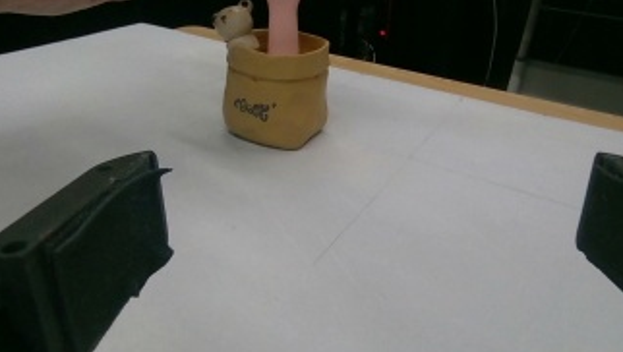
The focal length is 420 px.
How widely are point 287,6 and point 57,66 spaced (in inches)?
13.36

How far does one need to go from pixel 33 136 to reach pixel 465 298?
341 millimetres

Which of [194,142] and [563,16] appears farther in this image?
[563,16]

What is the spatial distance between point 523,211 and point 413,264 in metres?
0.09

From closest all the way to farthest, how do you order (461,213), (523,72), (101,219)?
(101,219)
(461,213)
(523,72)

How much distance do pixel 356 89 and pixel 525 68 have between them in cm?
139.1

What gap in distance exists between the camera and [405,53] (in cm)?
190.3

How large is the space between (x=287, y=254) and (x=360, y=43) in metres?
1.92

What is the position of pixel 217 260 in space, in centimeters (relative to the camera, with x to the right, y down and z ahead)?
(-5.0, 4.5, 22.9)

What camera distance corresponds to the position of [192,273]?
221 millimetres

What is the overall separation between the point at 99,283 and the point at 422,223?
0.21m

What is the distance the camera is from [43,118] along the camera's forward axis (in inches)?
14.66

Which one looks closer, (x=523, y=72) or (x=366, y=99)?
(x=366, y=99)

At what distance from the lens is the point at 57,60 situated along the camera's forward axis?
0.51m

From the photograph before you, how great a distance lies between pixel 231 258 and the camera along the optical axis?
230 mm

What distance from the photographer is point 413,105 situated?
0.40 meters

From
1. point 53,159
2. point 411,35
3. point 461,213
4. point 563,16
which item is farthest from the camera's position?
point 411,35

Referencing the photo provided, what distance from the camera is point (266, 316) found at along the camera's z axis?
19.8 centimetres

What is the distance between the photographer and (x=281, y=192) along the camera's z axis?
11.07 inches

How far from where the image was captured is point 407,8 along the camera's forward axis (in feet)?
5.95

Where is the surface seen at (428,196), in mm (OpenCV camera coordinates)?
(78, 13, 277)

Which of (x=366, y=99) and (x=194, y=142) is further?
(x=366, y=99)

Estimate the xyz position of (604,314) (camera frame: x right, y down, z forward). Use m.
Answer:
(0.141, 0.066, 0.195)
